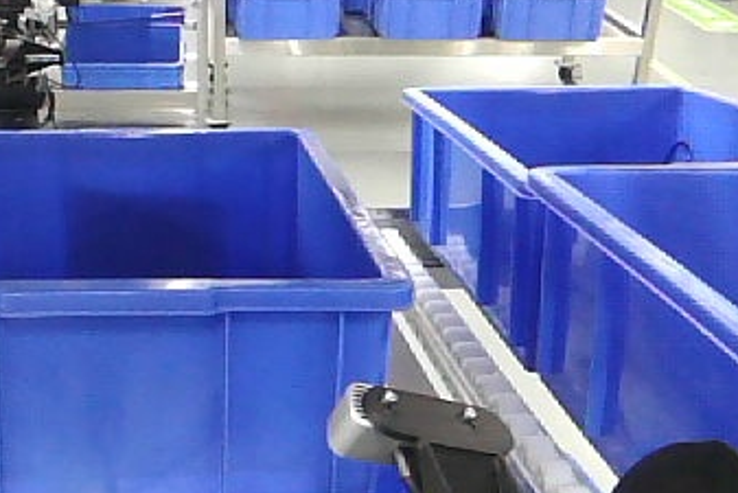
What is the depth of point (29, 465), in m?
0.65
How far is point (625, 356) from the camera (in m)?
0.71
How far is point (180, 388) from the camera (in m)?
0.64
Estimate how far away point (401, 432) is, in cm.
42.8
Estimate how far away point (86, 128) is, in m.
1.04
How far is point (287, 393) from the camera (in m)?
0.64
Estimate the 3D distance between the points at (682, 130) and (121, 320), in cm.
92.4
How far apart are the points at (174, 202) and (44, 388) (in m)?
0.45
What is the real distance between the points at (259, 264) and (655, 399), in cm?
48.4
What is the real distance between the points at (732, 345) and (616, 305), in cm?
18.1
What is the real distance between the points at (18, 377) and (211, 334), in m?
0.12
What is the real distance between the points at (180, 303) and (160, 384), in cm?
6.3
